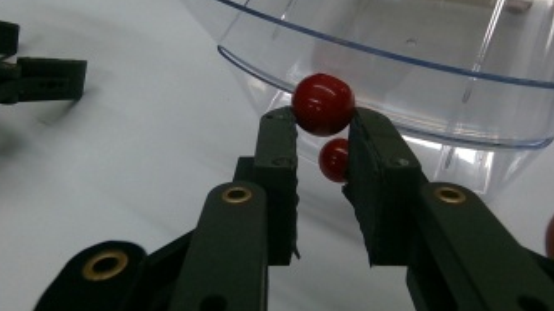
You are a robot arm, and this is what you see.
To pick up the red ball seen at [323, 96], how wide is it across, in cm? That'd be about 1.8 cm.
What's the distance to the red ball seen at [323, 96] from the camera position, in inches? Roughly 4.1 in from the viewpoint.
